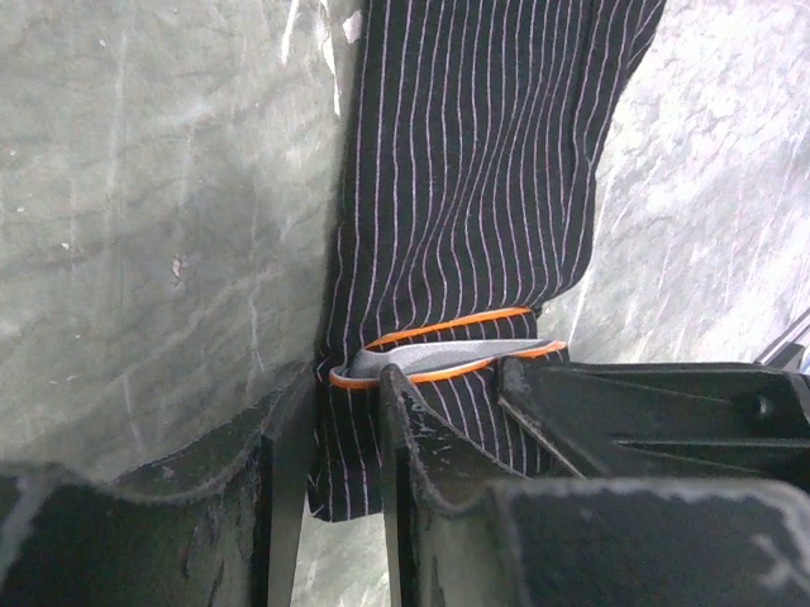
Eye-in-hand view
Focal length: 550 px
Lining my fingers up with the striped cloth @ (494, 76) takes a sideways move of 4.3cm to the right.
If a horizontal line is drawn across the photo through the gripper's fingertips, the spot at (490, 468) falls below it.
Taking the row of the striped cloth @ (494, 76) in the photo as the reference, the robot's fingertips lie below it.
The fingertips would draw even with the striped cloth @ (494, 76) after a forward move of 7.0cm.
